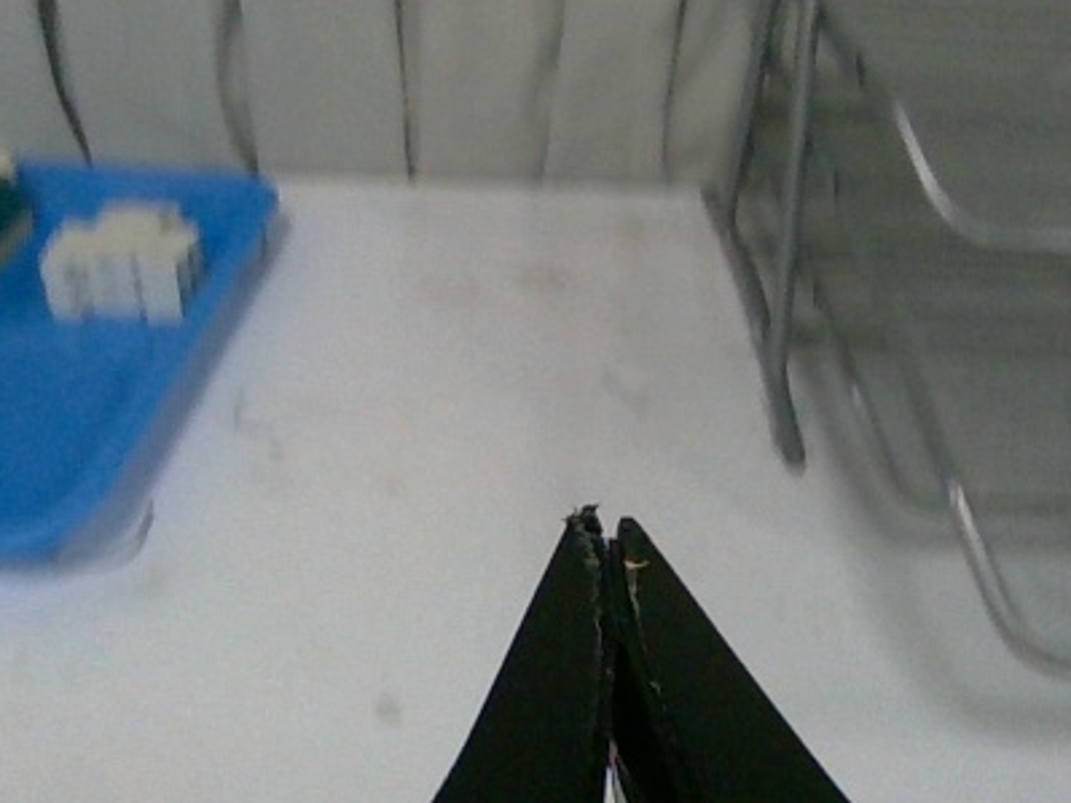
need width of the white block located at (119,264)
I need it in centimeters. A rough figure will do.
Roughly 8 centimeters.
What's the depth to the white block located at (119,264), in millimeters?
Roughly 556 millimeters.
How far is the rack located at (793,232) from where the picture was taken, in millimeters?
Roughly 515 millimeters.
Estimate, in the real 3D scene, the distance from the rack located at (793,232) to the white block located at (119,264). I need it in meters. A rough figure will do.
Roughly 0.34 meters.
